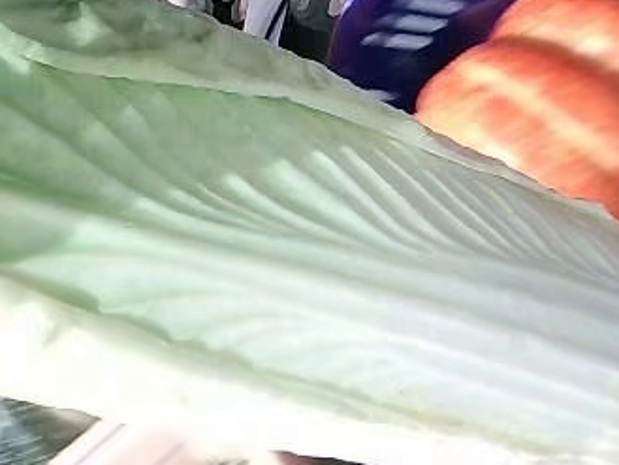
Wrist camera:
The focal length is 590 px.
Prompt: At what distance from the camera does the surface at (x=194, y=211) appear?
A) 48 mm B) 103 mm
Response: B

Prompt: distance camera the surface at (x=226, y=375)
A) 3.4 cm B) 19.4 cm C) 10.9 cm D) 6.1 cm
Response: C

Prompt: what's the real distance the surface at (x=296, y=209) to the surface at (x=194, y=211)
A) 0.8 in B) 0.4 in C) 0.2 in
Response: A

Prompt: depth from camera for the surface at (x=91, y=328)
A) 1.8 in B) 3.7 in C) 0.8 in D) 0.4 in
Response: B

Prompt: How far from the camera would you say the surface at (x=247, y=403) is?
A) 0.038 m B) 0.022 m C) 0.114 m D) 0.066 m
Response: C

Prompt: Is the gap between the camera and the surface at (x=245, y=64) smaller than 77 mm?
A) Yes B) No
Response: B

